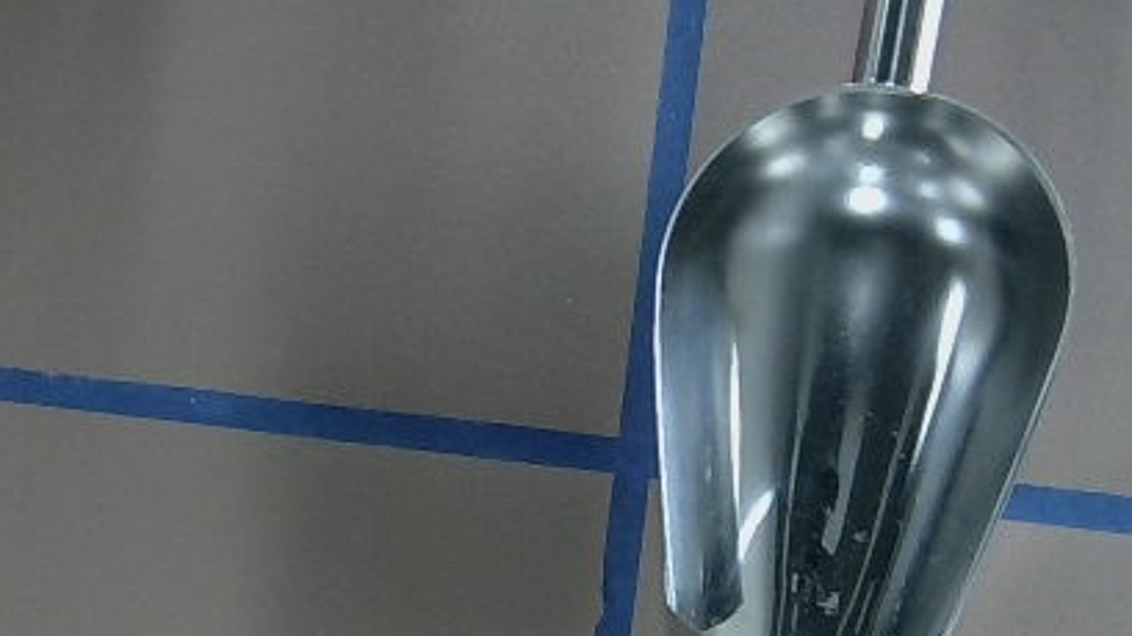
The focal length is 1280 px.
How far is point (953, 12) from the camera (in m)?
0.346
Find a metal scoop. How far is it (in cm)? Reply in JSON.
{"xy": [859, 410], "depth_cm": 31.6}
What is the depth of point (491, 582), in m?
0.354
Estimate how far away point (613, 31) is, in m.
0.356
